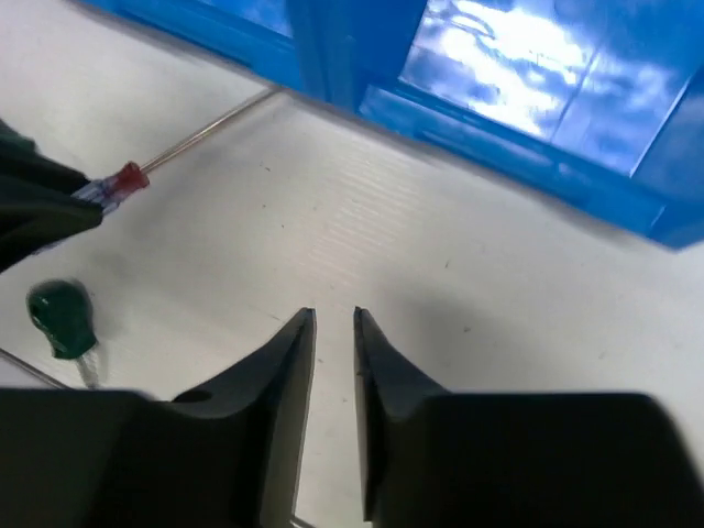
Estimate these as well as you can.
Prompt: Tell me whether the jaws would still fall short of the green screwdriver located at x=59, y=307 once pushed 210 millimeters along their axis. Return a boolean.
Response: False

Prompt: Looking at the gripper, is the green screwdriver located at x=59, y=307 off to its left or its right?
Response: Left.

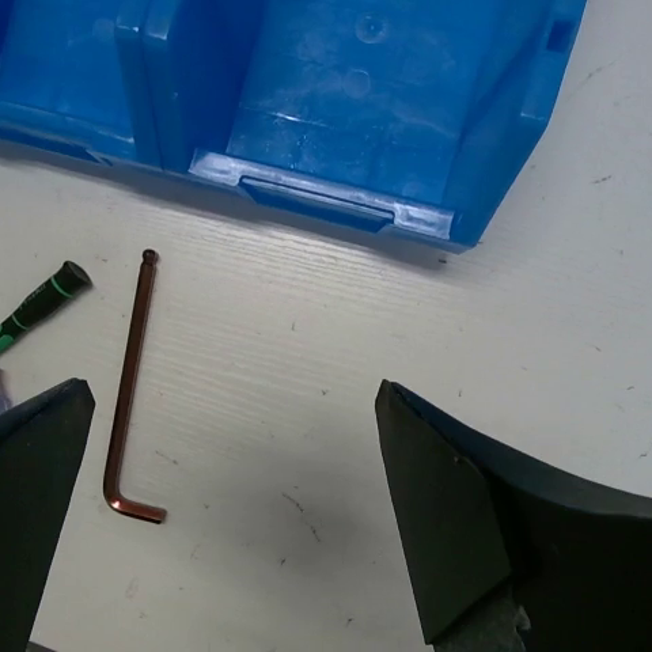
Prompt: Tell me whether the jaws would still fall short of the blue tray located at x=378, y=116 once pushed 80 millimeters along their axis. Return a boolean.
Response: True

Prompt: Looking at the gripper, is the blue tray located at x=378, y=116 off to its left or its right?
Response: Right.

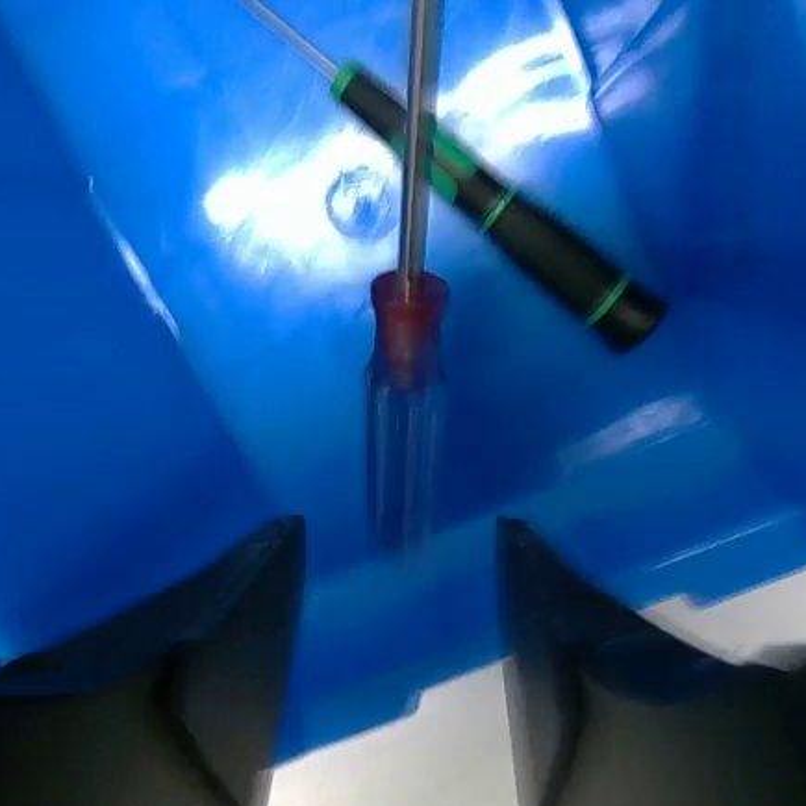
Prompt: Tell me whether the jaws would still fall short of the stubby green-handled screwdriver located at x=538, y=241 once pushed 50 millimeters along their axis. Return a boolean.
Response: True

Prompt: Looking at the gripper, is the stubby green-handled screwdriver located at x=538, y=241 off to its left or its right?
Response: Right.

